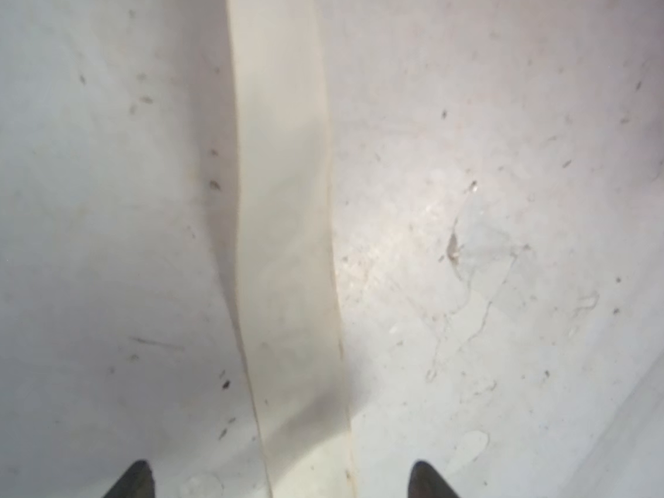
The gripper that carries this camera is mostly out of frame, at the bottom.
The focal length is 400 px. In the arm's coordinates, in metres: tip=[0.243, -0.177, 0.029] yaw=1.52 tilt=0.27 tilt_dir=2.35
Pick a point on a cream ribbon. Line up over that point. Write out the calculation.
Cream ribbon: pixel (281, 159)
Going straight down, the gripper lands at: (270, 440)
Gap right in the picture: about 0.002 m
Gap up in the picture: about 0.071 m
Picture right, in the arm's axes = (cos(yaw), sin(yaw)) = (cos(1.52), sin(1.52)) = (0.051, 0.999)
Picture up, in the arm's axes = (-sin(yaw), cos(yaw)) = (-0.999, 0.051)
Move = gap right * picture right + gap up * picture up = 0.002 * (0.051, 0.999) + 0.071 * (-0.999, 0.051) = (-0.071, 0.006) m
Target = tip + move = (0.243, -0.177) + (-0.071, 0.006) = (0.172, -0.171) m
Distance to move = sqrt((-0.071)^2 + 0.006^2) = 0.071 m
Lined up before the move (within 0.02 m)? 0.071 >= 0.02, so no
